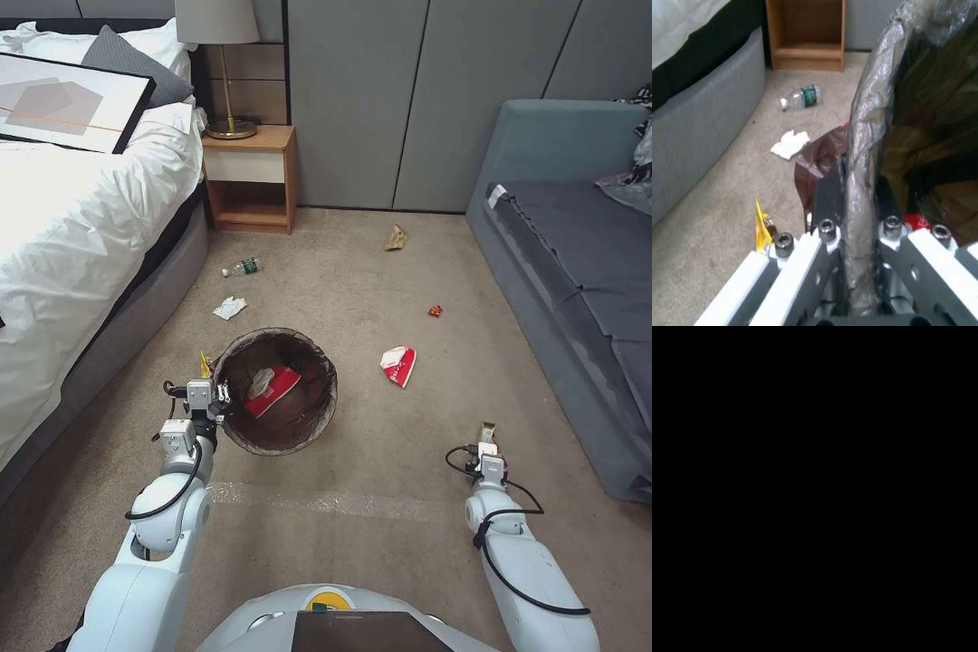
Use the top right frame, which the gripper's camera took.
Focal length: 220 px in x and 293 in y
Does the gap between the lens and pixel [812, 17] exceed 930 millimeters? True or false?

true

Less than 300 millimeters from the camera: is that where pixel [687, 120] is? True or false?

false

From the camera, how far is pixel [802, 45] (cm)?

Pixel [802, 45] is at a depth of 127 centimeters.

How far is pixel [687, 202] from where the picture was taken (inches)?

Measured from the camera, pixel [687, 202] is 24 inches away.

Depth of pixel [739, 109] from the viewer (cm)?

Measured from the camera, pixel [739, 109] is 79 centimeters away.

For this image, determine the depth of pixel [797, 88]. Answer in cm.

The z-distance from the camera to pixel [797, 88] is 106 centimeters.

